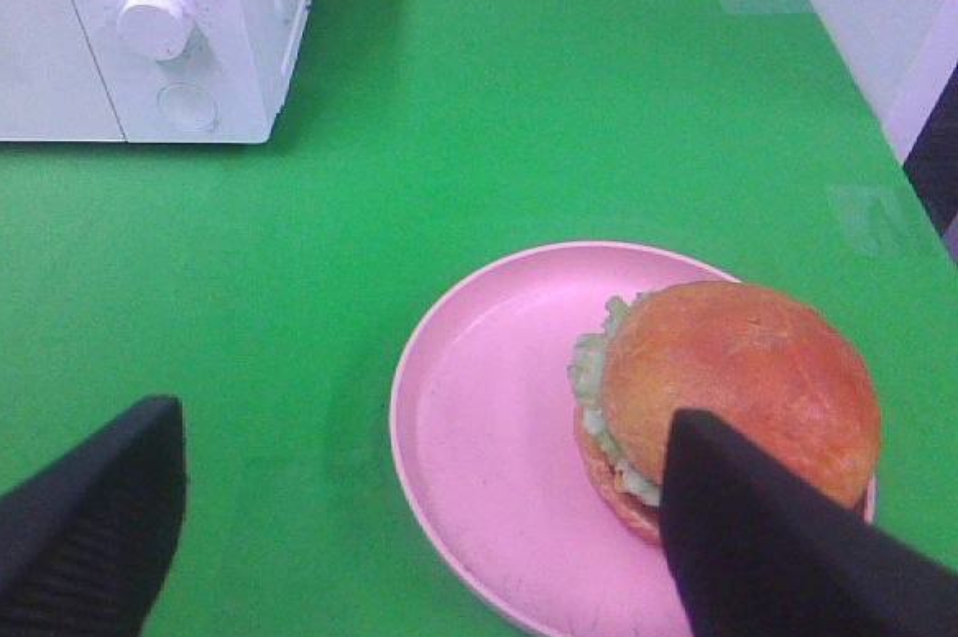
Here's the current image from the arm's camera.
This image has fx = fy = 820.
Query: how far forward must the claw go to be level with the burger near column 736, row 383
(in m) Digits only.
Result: 0.145
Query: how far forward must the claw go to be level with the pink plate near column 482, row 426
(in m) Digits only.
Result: 0.232
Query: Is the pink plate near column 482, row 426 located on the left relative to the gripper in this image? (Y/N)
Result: N
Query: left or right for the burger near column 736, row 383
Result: right
